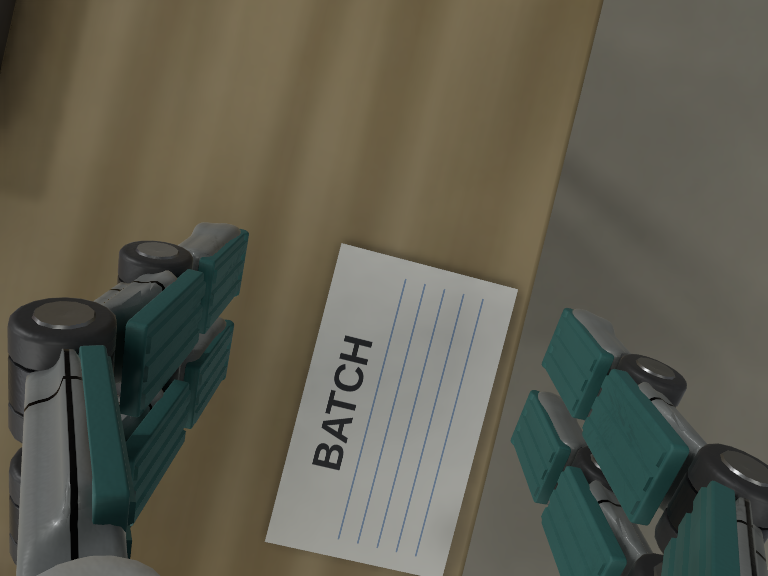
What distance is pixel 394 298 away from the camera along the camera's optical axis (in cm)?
22.4

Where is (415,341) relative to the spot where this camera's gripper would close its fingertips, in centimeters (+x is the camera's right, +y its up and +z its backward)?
(1.2, -0.1, -7.7)

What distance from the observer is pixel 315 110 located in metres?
0.221

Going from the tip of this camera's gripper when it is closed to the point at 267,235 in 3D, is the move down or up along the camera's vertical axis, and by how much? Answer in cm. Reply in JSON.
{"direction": "up", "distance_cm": 4.2}

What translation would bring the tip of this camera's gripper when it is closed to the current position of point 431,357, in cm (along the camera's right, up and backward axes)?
(1.8, -0.8, -7.8)

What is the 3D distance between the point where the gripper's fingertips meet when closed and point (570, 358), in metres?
0.048

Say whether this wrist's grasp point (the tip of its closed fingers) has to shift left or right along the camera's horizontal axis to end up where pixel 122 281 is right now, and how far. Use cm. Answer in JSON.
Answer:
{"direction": "left", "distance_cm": 5.6}

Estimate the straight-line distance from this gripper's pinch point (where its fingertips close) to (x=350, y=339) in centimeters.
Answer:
7.7

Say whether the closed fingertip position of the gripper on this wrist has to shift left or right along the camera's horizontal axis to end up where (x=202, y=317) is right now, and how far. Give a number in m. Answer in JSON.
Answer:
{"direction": "left", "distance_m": 0.044}

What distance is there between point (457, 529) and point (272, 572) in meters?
0.080

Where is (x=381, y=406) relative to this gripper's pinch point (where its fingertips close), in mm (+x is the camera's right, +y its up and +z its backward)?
(-2, -28, -77)

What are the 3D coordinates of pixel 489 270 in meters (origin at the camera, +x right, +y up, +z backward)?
(0.044, 0.007, -0.228)

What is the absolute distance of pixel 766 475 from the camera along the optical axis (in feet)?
0.304

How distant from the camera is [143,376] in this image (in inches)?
3.71

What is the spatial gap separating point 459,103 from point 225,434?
0.167 meters

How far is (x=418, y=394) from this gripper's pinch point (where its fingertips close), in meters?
0.083

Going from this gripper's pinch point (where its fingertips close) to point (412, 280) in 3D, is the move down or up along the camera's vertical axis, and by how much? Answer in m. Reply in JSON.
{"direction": "up", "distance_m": 0.024}

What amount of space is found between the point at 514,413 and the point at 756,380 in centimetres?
47.1

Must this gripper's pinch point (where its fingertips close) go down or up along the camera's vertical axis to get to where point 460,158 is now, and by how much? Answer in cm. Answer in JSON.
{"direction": "up", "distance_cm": 7.5}

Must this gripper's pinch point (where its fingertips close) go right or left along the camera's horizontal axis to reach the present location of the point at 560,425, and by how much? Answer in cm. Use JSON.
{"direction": "right", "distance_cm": 4.7}
